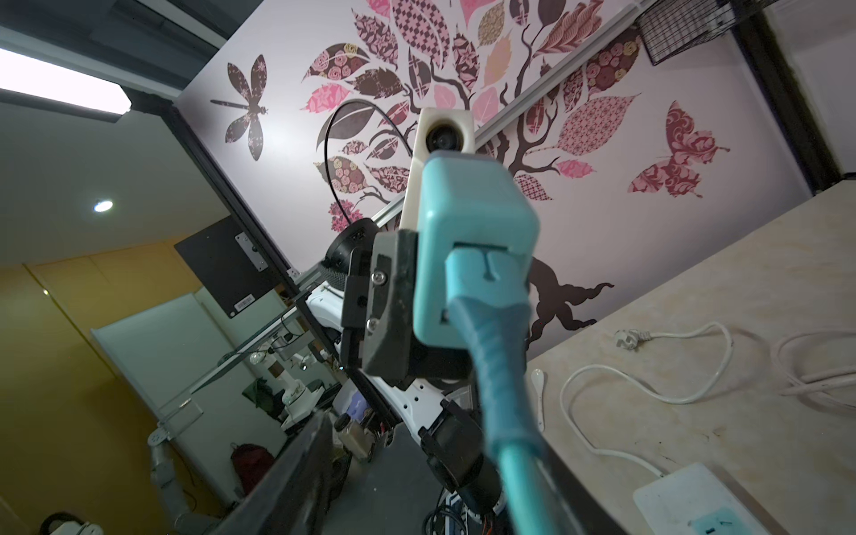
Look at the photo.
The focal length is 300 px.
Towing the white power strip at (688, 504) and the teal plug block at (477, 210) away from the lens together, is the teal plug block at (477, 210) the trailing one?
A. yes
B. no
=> A.
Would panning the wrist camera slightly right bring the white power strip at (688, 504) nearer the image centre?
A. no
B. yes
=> B.
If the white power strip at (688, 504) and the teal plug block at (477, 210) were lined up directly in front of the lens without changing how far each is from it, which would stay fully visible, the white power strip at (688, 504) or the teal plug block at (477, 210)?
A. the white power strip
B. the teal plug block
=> B.
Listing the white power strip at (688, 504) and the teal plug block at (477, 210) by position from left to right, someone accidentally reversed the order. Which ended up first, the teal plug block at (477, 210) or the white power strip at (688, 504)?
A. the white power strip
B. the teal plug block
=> A.
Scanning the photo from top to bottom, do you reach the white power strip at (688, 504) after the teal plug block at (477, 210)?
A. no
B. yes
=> B.
